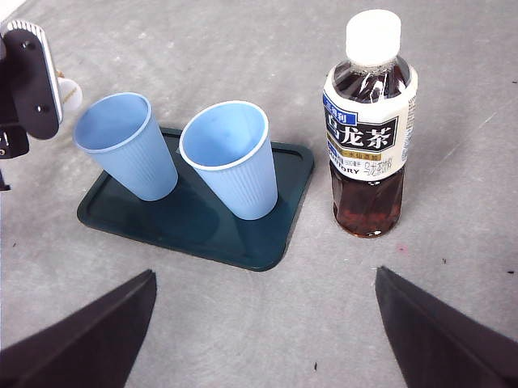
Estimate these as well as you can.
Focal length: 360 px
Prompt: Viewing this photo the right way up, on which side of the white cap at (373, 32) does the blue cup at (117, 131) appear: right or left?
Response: Left.

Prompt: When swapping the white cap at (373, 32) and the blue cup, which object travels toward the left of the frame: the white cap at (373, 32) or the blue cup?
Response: The white cap.

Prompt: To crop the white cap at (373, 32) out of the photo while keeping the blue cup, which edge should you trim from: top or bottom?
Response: Top.

